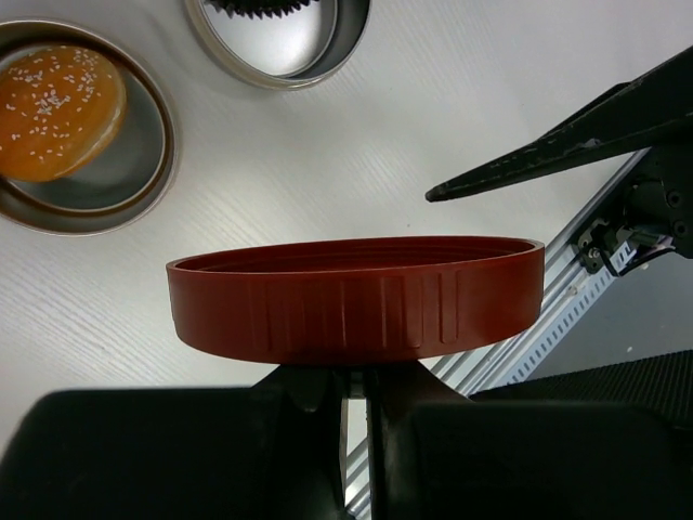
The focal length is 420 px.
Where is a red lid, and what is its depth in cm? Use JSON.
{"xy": [374, 300], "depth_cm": 8.5}
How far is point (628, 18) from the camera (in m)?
0.433
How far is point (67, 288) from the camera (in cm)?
29.0
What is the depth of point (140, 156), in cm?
28.0
